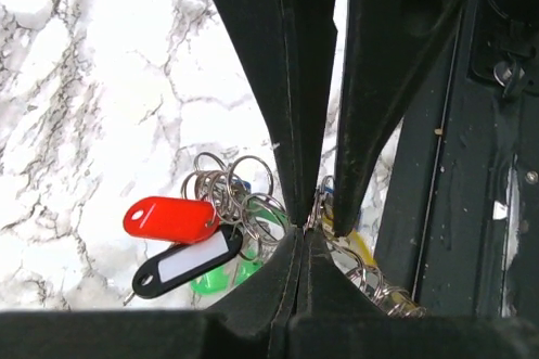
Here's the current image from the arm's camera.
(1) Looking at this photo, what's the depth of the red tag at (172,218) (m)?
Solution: The camera is 0.183 meters from the red tag at (172,218).
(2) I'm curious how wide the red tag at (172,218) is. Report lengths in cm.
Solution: Best guess: 1.9 centimeters.
